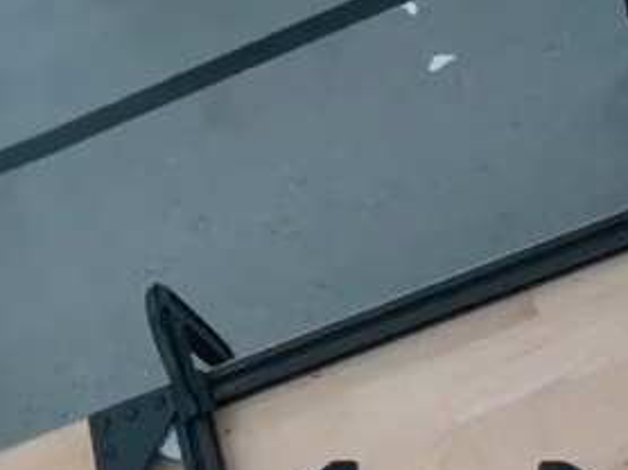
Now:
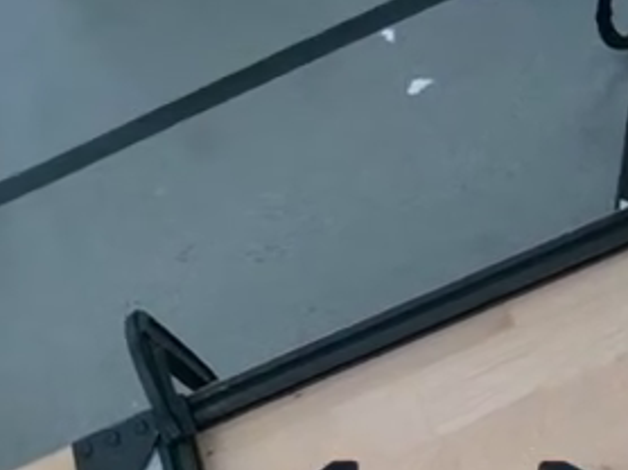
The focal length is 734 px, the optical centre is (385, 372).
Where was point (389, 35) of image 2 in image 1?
[412, 8]
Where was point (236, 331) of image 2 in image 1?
[246, 304]
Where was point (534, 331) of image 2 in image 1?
[559, 319]
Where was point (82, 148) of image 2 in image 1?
[97, 114]
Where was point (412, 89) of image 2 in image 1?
[433, 65]
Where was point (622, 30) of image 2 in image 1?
out of view
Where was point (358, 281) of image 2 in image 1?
[372, 259]
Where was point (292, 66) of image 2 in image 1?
[312, 37]
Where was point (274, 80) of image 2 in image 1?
[293, 51]
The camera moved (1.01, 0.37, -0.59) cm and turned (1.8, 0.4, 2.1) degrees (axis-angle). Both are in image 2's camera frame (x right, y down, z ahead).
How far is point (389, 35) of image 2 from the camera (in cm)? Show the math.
Same point in image 1: (412, 8)
Lens distortion: small
Without the rotation = (412, 8) rotated by (-1.8, -0.4, -2.1) degrees = (394, 36)
Shift in x = 394 − 389 = 5 px, too small to triangulate
Depth by eye ≈ 171.6 cm
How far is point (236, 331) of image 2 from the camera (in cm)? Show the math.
Same point in image 1: (246, 304)
Lens distortion: small
Without the rotation = (246, 304) rotated by (-1.8, -0.4, -2.1) degrees = (239, 332)
Shift in x = 239 − 236 = 3 px, too small to triangulate
Depth by eye ≈ 153.1 cm
